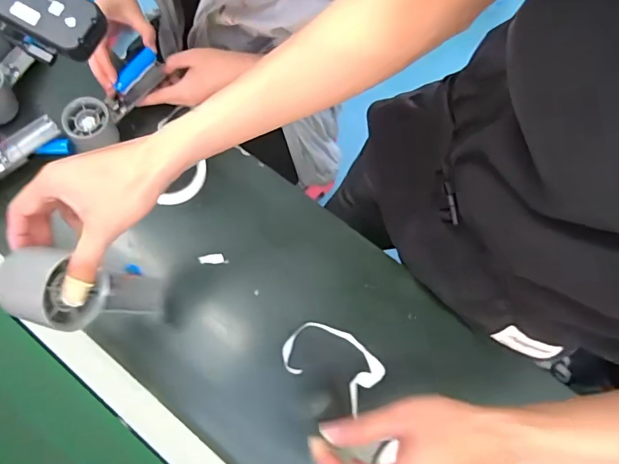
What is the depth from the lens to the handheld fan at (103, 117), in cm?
58.2
